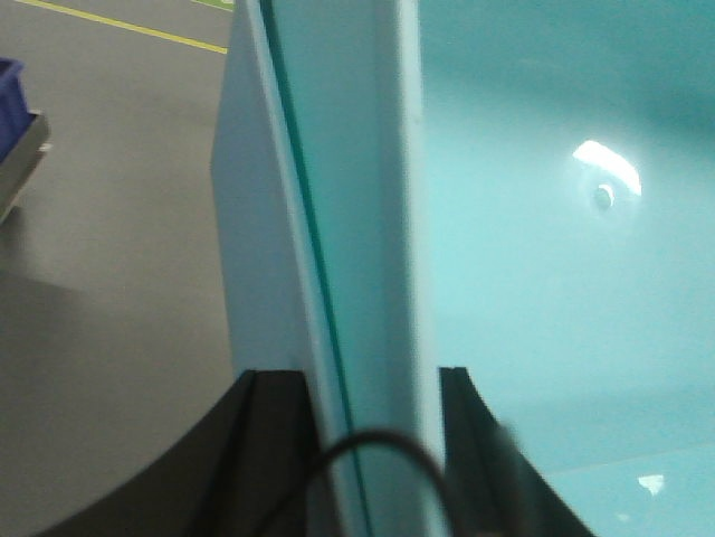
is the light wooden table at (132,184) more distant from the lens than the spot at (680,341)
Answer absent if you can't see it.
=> absent
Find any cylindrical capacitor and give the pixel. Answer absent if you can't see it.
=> absent
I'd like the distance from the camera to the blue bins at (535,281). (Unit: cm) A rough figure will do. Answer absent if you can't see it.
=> About 21 cm from the camera.
